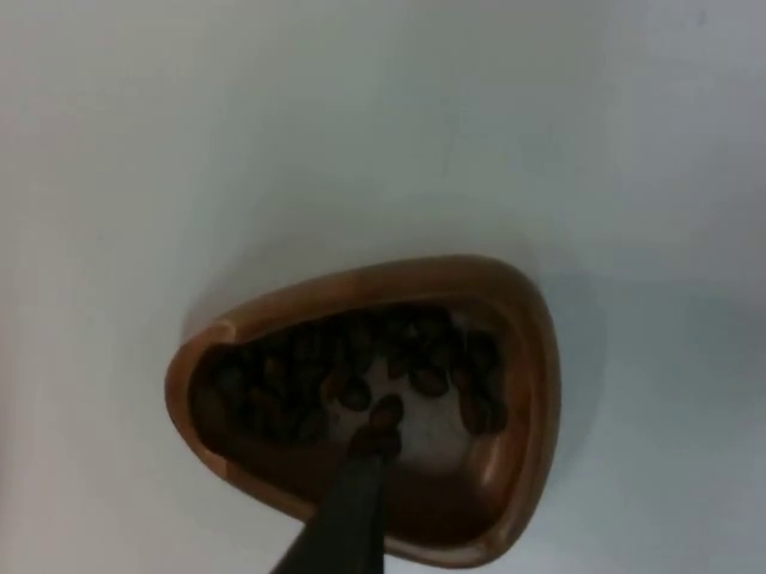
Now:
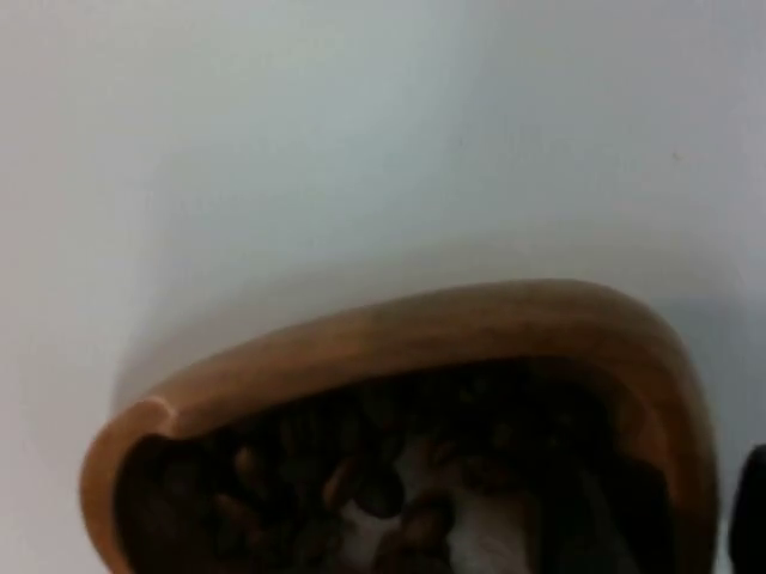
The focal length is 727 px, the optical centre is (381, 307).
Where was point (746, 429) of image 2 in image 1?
[631, 345]
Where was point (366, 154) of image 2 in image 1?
[395, 167]
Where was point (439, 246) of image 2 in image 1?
[440, 226]
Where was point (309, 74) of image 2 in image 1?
[360, 116]
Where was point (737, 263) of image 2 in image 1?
[625, 239]
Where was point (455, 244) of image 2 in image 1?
[449, 224]
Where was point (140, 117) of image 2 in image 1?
[252, 141]
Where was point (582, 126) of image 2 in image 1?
[529, 152]
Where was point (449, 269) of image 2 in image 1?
[445, 240]
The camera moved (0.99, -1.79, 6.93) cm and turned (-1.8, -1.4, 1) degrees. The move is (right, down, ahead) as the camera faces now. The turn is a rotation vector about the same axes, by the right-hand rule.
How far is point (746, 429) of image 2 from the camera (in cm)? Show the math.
In image 1: (631, 345)
Lens distortion: small
Without the rotation = (631, 345) rotated by (1.8, 1.4, -1) degrees = (651, 318)
Shift in y = 318 - 429 = -111 px
Pixels from centre = 318 - 307 = 11 px
Depth = (focal length * move down - pixels from centre * move ahead) / shift = (727 * (-1.79) - 11 * 6.93) / (-111) = (-1301.33 - 76.23) / (-111) = -1377.56 / (-111) = 12.4 cm
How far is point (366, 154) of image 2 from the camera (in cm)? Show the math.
In image 1: (395, 167)
Lens distortion: small
Without the rotation = (395, 167) rotated by (1.8, 1.4, -1) degrees = (410, 143)
Shift in x = 410 - 366 = 44 px
Pixels from centre = 410 - 381 = 29 px
Depth = (focal length * move right - pixels from centre * move ahead) / shift = (727 * 0.99 - 29 * 6.93) / 44 = (719.73 - 200.97) / 44 = 518.76 / 44 = 11.8 cm
